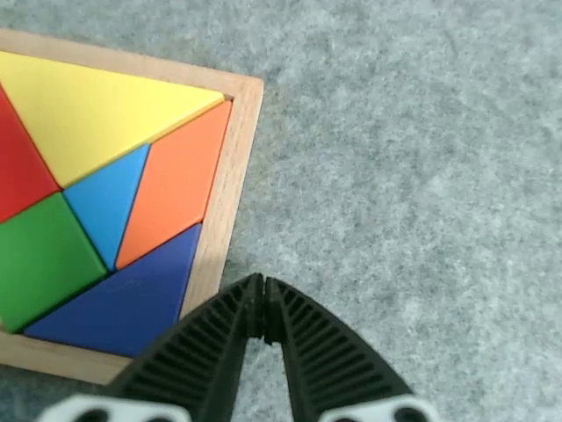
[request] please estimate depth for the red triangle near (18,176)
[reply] 5.6 inches or so.
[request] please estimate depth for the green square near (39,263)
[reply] 5.3 inches or so.
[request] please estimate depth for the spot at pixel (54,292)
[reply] 5.2 inches or so.
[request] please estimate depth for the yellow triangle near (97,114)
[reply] 5.9 inches or so.
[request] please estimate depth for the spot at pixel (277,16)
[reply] 7.0 inches or so.
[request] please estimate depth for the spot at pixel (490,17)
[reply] 7.2 inches or so.
